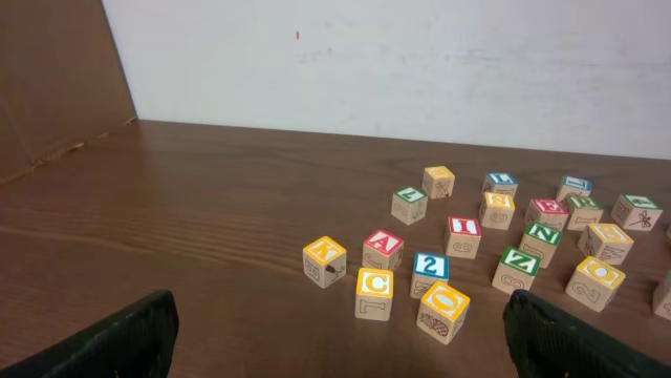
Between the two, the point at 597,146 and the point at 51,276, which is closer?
the point at 51,276

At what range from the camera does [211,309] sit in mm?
295

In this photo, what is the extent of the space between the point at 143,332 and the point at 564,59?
24.23 inches

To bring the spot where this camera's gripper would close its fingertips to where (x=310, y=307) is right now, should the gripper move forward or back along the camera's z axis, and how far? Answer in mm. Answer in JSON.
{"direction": "forward", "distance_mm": 202}

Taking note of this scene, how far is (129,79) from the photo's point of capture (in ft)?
2.17

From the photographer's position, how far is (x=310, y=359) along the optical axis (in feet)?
0.84

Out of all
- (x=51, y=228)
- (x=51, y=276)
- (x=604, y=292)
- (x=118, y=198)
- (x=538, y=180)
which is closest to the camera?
(x=604, y=292)

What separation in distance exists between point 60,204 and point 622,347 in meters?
0.55

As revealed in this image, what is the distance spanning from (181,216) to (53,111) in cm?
33.2

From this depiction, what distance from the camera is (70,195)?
448 mm

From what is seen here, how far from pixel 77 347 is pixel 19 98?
2.015ft

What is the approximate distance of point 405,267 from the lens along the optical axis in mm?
340

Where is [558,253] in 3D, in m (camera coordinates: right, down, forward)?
(0.232, 0.068, 0.356)

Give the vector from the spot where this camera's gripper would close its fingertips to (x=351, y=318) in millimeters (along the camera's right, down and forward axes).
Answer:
(13, 75, 192)

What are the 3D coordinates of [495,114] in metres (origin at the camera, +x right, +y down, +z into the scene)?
(0.261, -0.124, 0.563)

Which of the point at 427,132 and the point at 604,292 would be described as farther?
the point at 427,132

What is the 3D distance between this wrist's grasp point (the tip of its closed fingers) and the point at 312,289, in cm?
22.9

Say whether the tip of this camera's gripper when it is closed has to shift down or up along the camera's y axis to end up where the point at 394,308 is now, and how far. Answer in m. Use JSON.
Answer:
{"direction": "down", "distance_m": 0.070}

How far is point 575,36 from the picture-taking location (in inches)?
19.15

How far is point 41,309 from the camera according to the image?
0.961ft

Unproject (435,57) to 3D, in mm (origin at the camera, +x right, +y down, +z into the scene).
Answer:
(154, -208, 535)

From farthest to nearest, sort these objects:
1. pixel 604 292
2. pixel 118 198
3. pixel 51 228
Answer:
pixel 118 198, pixel 51 228, pixel 604 292

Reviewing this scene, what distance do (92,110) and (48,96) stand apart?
7.7 cm

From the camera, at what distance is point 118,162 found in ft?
1.75

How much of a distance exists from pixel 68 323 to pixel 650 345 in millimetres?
472

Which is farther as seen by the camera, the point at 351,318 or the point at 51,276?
the point at 51,276

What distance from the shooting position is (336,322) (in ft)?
0.93
